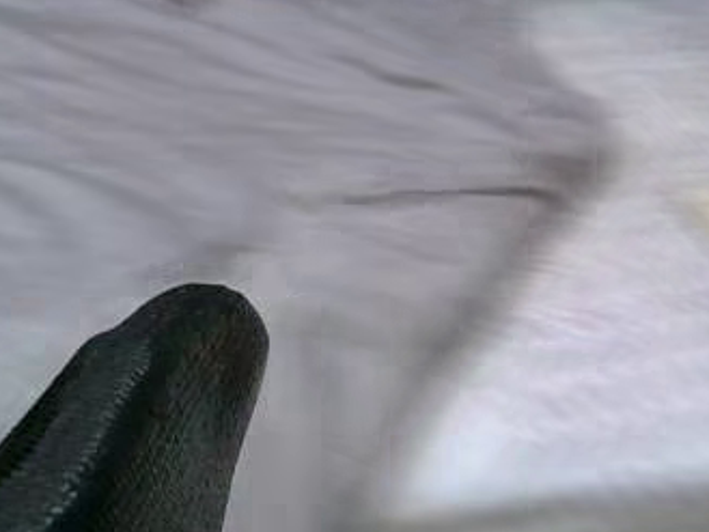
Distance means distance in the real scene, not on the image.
> What's the length of the vector from the spot at pixel (x=270, y=522) to the spot at pixel (x=231, y=296)? Roughly is fine.
Somewhere around 376 mm.
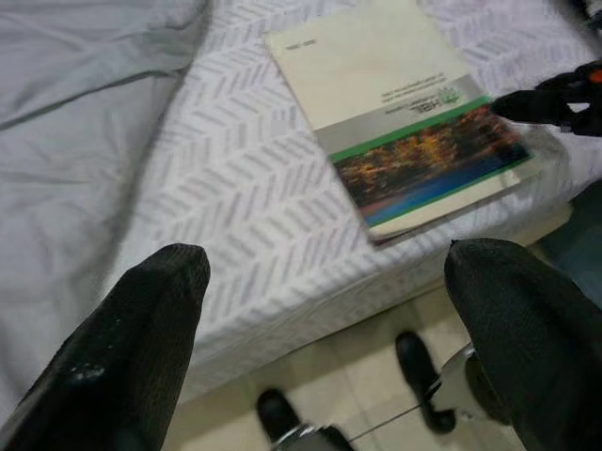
> What's the length of the vector from the spot at pixel (x=165, y=60) to the spot at pixel (x=478, y=107)? Roughly is fine.
Somewhere around 343 mm.
